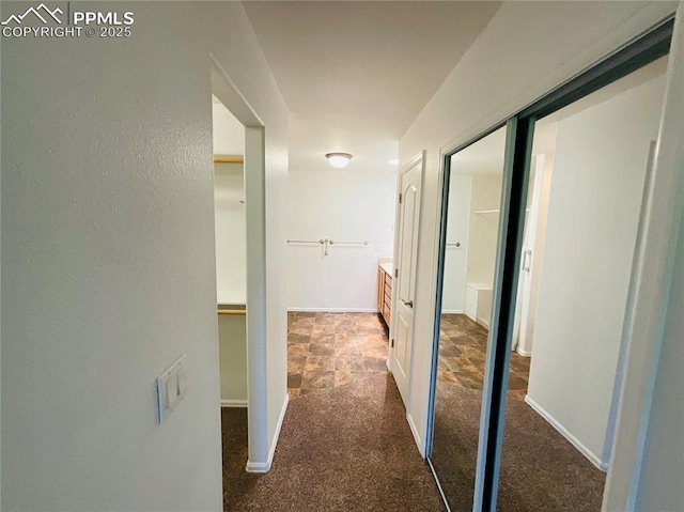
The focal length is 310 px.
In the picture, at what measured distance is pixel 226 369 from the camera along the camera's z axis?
2469mm

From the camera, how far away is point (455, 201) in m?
1.77

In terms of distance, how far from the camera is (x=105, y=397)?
572 millimetres

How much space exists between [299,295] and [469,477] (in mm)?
3857

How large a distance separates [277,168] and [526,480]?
2.05 meters

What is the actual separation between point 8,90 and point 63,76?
0.31ft

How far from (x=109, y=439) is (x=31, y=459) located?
0.54ft

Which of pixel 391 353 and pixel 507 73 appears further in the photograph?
pixel 391 353

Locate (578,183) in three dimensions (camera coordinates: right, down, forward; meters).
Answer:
(0.83, -0.26, 1.08)

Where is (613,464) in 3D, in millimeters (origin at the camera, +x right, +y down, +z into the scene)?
(546, 418, 612)

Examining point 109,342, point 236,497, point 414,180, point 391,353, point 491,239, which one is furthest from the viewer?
point 391,353

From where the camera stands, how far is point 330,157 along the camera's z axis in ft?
12.1

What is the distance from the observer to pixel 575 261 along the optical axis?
43.1 inches

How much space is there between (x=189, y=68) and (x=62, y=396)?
79 cm

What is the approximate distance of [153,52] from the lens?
0.66 m

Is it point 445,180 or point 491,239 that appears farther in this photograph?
point 445,180

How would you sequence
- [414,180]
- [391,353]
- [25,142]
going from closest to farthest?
[25,142]
[414,180]
[391,353]

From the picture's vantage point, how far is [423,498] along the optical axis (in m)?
1.74

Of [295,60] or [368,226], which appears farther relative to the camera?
[368,226]

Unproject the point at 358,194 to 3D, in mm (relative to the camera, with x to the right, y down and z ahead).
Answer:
(270, -1010, 4973)

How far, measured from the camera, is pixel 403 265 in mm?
2775

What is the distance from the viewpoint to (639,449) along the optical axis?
560 millimetres

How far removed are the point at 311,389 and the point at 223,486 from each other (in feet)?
3.66
